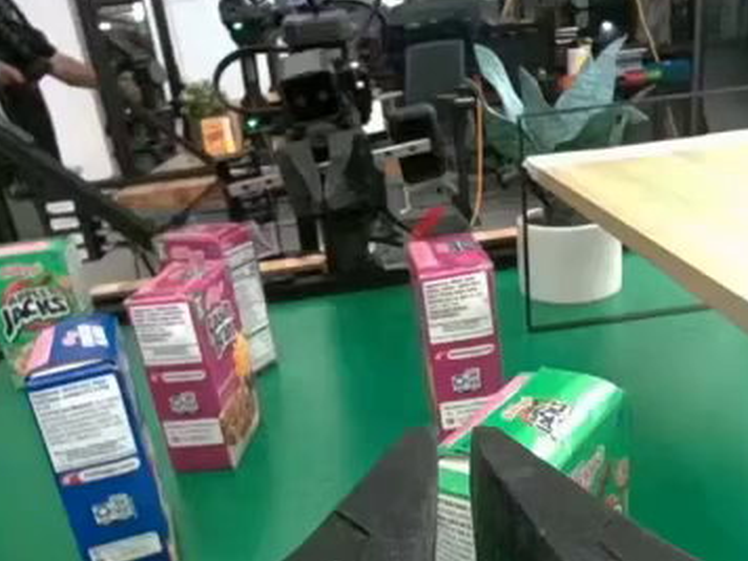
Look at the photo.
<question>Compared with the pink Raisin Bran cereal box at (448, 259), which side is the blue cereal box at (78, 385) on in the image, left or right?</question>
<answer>left</answer>
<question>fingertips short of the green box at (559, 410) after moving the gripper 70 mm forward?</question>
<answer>yep</answer>
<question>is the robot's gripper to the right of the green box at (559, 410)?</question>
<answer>nope</answer>
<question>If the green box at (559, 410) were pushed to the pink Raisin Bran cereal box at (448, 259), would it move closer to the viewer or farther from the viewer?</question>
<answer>farther</answer>
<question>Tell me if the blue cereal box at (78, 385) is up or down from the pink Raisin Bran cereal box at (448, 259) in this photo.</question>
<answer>down</answer>
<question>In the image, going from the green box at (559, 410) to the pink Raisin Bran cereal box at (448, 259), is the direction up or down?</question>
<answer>up</answer>
